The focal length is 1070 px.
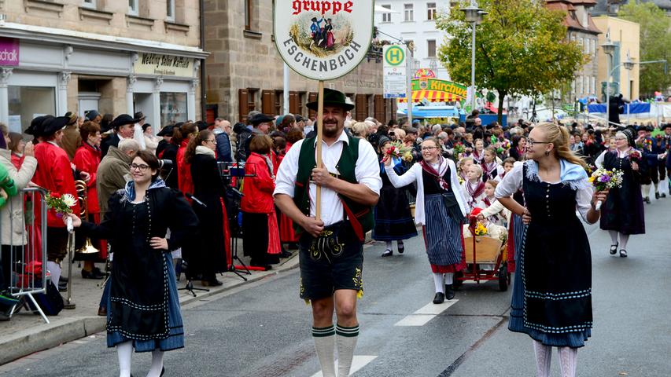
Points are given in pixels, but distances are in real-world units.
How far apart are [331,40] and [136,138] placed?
360 inches

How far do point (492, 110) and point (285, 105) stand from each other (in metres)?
30.9

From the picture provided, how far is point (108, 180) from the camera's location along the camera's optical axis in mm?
11109

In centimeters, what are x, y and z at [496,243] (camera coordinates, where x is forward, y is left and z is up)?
(1164, -176, -60)

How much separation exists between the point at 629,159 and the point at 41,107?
11341 mm

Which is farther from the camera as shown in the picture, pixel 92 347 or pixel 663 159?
pixel 663 159

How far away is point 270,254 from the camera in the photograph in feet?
46.2

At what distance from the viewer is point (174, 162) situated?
13820 mm

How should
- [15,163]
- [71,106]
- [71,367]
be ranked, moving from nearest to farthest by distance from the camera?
[71,367] < [15,163] < [71,106]

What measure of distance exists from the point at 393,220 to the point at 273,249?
2403 millimetres

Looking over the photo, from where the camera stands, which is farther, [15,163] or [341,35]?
[15,163]

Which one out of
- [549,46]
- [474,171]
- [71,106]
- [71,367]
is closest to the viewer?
[71,367]

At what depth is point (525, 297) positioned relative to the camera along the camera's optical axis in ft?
22.9

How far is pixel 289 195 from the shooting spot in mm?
6961

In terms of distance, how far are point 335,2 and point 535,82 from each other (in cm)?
3981

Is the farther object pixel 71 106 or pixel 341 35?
pixel 71 106

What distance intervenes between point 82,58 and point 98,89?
1556mm

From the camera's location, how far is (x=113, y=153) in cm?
1103

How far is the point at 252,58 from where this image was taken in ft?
101

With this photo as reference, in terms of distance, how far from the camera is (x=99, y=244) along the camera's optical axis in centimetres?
1281

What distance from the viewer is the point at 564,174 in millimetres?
6879

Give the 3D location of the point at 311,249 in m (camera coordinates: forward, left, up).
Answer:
(6.86, 0.15, -0.39)

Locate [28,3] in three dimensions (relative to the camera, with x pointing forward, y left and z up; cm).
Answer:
(1994, 573, 346)
